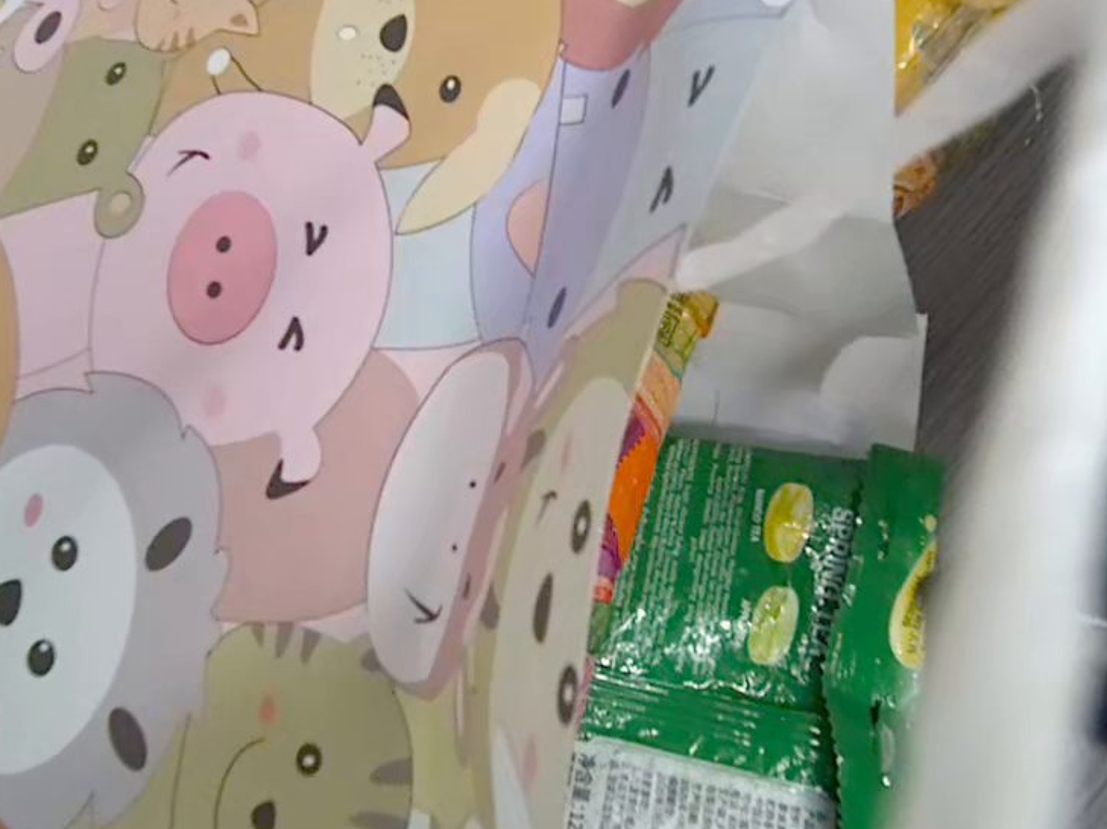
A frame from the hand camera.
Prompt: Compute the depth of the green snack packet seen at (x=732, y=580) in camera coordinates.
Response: Looks like 250 millimetres.

